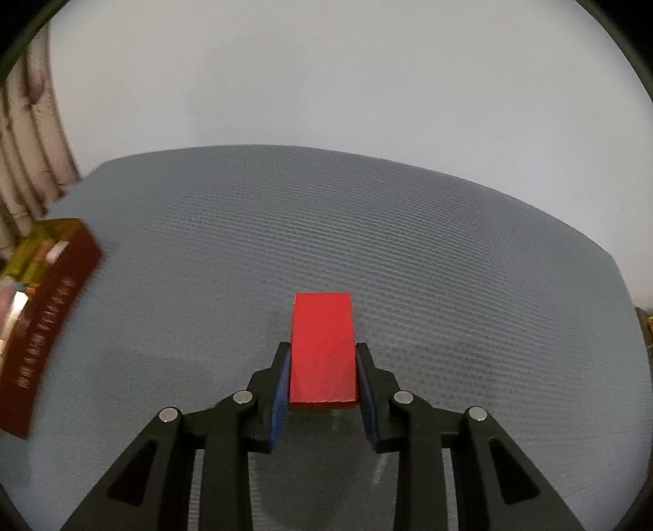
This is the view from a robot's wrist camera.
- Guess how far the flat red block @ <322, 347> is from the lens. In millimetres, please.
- about 116mm
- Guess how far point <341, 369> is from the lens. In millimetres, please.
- about 107mm
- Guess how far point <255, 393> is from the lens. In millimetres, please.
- about 75mm
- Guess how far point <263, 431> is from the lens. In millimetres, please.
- about 61mm
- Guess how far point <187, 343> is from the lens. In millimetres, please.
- about 156mm
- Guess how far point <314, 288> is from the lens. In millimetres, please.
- about 189mm
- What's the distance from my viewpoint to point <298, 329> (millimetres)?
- about 123mm
